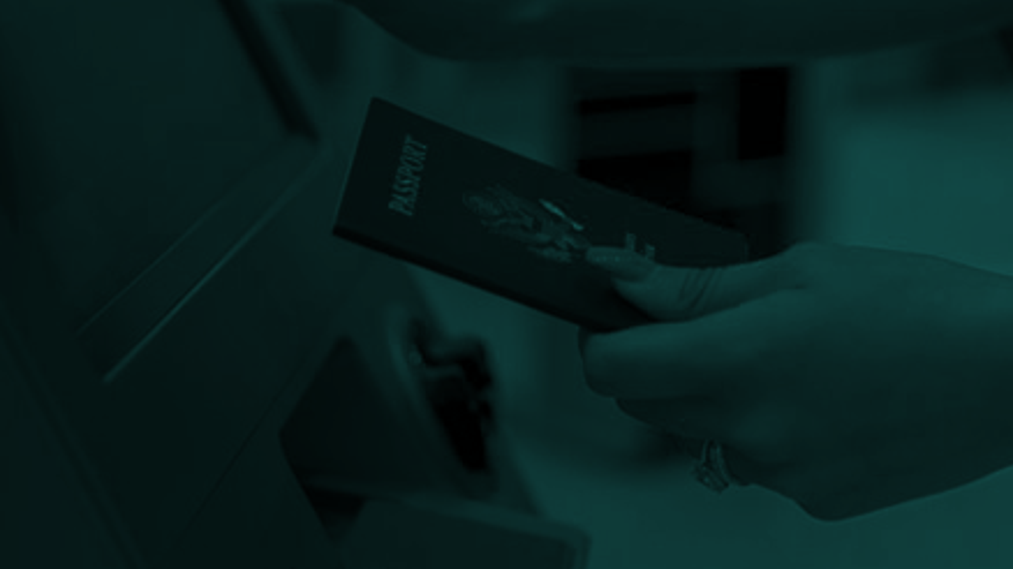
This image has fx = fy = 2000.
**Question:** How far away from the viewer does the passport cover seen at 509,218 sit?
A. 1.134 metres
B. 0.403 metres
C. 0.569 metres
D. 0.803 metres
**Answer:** C.

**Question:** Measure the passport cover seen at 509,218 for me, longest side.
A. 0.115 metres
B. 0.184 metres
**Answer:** A.

